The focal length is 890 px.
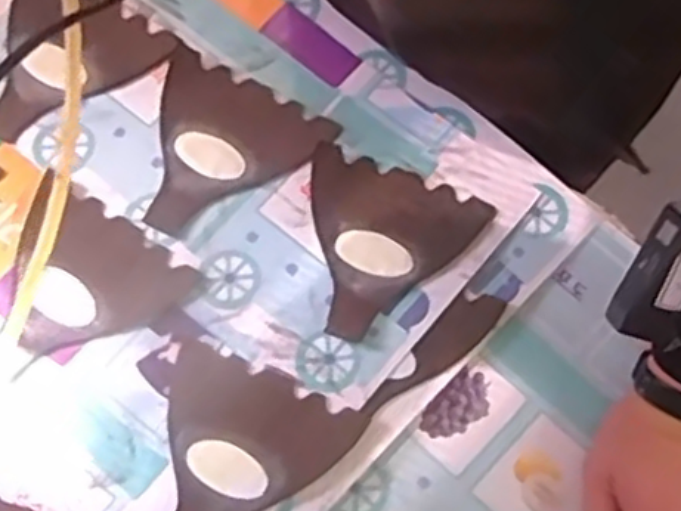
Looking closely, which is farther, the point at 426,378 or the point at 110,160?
the point at 110,160

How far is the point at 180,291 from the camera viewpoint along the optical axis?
0.573 metres

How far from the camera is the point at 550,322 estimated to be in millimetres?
571

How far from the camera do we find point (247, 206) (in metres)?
0.594

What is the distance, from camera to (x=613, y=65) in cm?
53.3

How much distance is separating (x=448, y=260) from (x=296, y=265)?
0.099 metres

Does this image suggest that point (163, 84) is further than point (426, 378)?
Yes

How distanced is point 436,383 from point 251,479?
0.126 m

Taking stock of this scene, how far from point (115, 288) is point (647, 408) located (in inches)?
13.22

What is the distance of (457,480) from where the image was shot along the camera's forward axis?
534mm

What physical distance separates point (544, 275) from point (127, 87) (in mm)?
309

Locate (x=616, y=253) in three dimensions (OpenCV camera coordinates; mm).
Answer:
(184, -2, 587)

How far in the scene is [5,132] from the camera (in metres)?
0.618

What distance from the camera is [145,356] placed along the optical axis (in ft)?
1.827

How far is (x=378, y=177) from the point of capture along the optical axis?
597 millimetres

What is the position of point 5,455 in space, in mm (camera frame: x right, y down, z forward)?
(-195, 117, 533)

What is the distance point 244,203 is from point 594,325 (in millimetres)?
242

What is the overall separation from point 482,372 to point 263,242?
0.164m

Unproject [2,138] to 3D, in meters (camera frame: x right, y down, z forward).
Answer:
(-0.224, -0.078, 0.617)

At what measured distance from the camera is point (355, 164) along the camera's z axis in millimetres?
597

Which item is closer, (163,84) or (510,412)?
(510,412)
